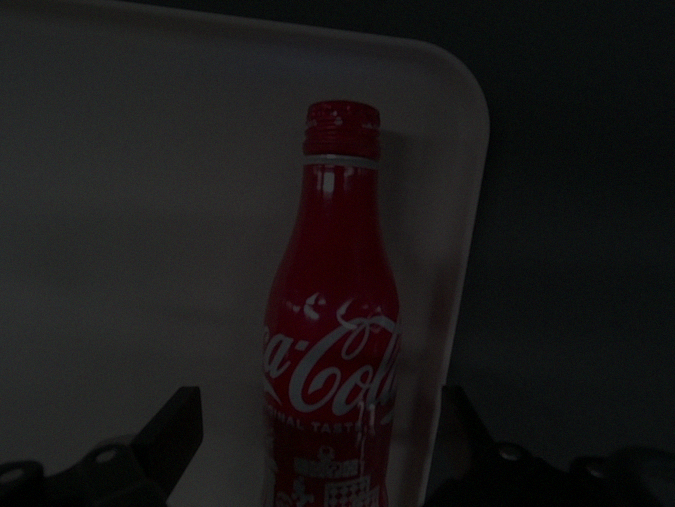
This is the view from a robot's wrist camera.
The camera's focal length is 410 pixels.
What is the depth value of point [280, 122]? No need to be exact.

approx. 7 inches

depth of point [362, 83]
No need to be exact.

approx. 7 inches

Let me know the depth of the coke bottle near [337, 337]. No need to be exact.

approx. 6 inches

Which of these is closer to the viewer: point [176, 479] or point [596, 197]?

point [176, 479]

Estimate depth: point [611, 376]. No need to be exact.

approx. 8 inches

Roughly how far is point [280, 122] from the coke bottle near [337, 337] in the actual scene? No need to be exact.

approx. 4 inches

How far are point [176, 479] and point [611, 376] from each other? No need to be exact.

approx. 7 inches

